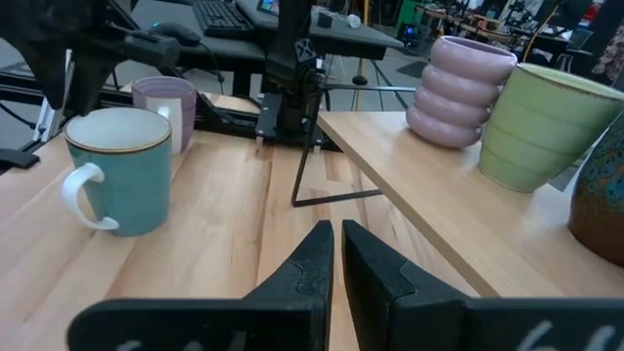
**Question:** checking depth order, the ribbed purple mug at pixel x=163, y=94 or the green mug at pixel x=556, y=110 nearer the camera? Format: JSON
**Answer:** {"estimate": "green mug"}

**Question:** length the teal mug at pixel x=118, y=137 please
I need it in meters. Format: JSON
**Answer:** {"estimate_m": 0.136}

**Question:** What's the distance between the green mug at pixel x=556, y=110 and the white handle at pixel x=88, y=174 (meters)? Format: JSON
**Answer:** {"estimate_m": 0.403}

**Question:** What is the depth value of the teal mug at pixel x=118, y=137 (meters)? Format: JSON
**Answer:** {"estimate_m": 0.318}

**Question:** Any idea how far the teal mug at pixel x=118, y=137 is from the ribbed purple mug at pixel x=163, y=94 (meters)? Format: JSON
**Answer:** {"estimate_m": 0.169}

